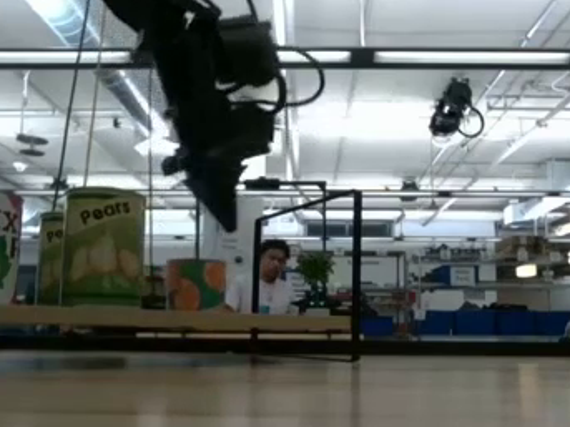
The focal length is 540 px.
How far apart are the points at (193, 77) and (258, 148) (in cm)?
10.8
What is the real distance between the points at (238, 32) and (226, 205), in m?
0.185
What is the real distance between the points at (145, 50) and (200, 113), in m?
0.080
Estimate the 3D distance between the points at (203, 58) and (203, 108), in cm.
5.1
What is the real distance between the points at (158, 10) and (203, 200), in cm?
19.4
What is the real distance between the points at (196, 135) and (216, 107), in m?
0.038
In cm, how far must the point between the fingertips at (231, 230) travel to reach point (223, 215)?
2.4
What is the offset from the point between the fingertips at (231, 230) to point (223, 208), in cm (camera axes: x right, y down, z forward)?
-0.7, -2.2, -2.1
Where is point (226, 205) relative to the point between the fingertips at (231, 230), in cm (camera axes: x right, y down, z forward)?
-0.3, -2.6, -2.0
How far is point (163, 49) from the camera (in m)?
0.546
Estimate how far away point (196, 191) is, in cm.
60.3
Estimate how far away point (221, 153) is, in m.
0.509
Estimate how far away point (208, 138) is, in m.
0.569
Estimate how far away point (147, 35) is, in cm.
53.8
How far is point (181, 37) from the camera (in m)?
0.547
